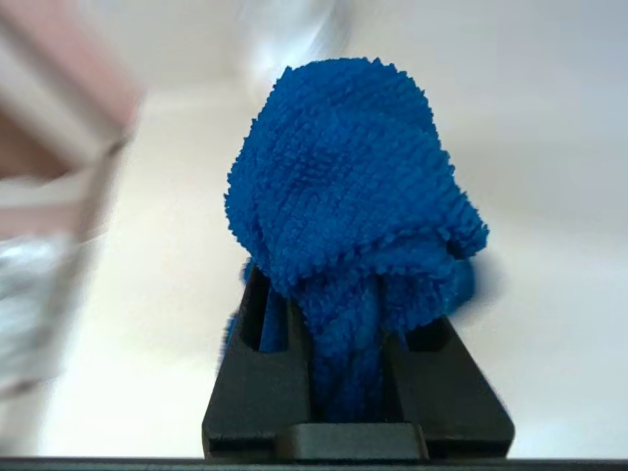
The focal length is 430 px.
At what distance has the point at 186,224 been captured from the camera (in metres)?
0.363

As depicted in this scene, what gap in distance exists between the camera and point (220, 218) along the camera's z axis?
357 millimetres

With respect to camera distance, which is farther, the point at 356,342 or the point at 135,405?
the point at 135,405

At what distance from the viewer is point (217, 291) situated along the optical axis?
328 mm

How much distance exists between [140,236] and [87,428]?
15.9cm

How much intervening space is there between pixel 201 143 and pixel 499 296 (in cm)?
28.8

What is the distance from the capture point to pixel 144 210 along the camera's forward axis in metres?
0.381

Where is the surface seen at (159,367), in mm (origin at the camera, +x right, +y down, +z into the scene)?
(-117, 100, 312)

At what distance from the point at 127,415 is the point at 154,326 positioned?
6.7cm

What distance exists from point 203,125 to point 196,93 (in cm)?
4.4

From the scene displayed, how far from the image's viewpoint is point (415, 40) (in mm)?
308

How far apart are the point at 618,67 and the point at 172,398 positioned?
35.6 centimetres

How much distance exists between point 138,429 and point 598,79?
0.376 m

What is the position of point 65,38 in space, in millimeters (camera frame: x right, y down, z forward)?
(-242, -192, 398)

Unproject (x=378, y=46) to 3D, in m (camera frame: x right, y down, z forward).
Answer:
(0.047, -0.140, 0.317)

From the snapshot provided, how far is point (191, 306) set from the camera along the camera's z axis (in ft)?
1.074

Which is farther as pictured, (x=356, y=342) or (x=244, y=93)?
(x=244, y=93)

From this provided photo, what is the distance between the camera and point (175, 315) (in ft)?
1.075

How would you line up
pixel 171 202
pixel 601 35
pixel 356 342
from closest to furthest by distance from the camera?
1. pixel 356 342
2. pixel 601 35
3. pixel 171 202

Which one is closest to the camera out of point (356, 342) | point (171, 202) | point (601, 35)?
point (356, 342)

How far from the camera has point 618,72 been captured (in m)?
0.255

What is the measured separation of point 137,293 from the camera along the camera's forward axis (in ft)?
1.132
